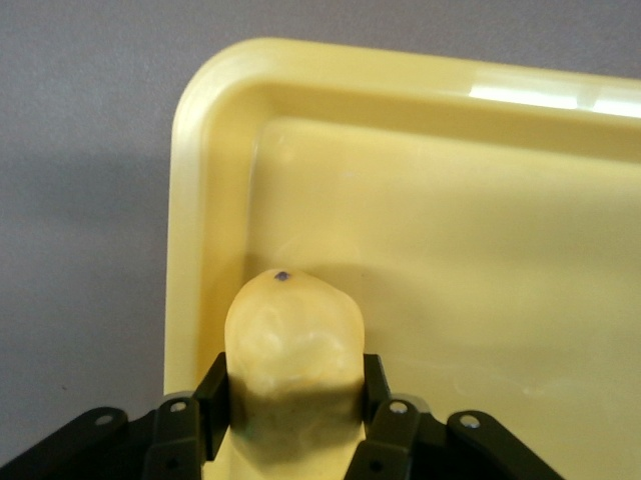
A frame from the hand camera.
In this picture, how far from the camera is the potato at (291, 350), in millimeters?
Depth: 126 mm.
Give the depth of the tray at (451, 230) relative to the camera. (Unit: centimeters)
18.2 cm, roughly.
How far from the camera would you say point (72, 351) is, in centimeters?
The depth is 21.7 cm.
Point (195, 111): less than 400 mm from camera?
yes
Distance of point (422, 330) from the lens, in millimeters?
That's 192 mm.
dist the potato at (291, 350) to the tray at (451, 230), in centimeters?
Looks like 9.8 cm.
